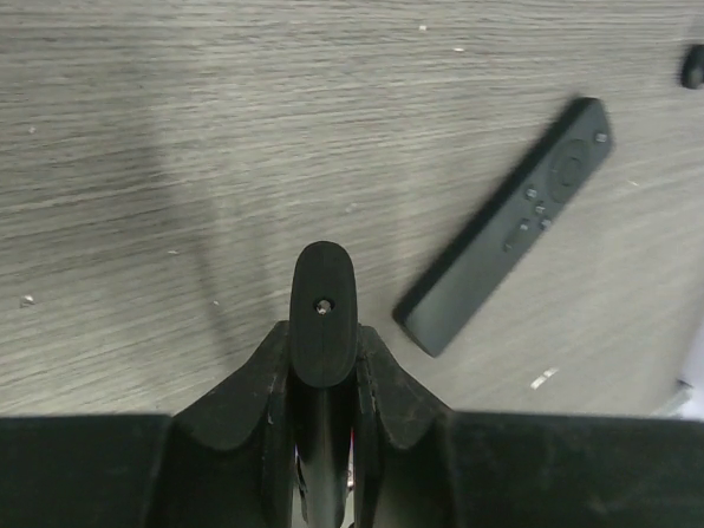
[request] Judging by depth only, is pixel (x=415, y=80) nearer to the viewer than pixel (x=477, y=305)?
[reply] yes
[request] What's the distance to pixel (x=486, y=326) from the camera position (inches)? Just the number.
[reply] 11.9
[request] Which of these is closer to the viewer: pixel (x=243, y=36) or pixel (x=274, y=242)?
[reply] pixel (x=243, y=36)
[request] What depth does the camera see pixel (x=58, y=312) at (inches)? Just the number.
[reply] 6.1
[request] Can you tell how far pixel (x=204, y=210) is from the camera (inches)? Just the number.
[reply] 6.7
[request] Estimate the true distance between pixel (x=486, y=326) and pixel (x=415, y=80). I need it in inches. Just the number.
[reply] 6.2
